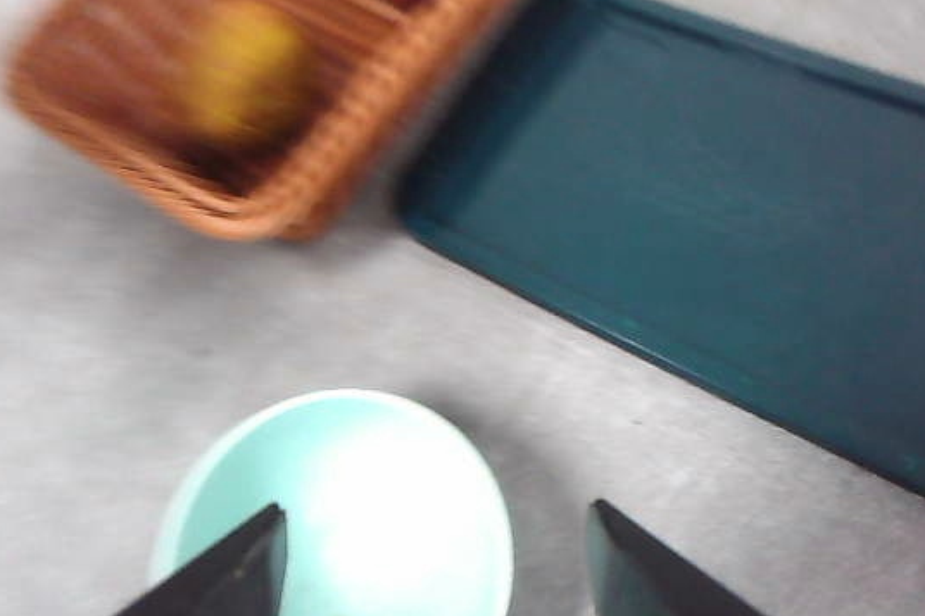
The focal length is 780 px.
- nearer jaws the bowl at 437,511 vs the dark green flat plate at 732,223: The bowl
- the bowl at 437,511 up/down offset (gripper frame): Down by 10.2 cm
